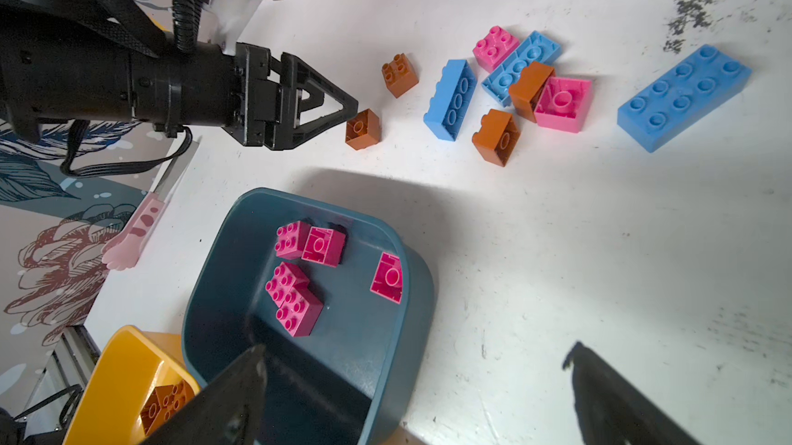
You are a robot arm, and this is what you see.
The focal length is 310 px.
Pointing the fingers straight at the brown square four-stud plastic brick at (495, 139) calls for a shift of 0.061 meters to the right and 0.010 meters up.
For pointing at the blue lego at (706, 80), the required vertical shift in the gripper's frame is up.
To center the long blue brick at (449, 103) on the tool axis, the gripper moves 0.030 meters to the right and 0.025 meters up.
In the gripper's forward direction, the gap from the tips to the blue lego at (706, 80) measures 0.134 meters.
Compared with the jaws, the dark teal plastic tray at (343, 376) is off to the left.
